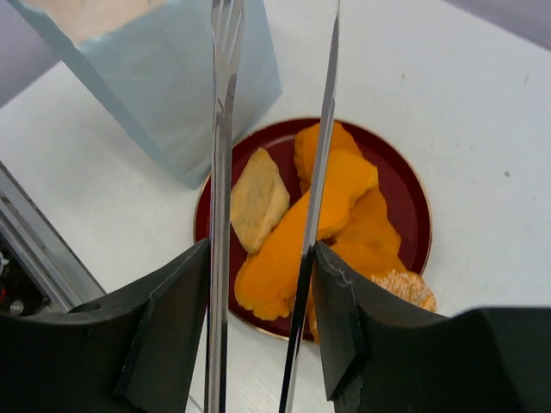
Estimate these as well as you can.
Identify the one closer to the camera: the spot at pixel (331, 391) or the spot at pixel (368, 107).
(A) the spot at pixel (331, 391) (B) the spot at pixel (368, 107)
A

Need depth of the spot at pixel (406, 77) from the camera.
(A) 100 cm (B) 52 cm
B

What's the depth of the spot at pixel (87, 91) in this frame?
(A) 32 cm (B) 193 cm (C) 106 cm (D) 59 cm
D

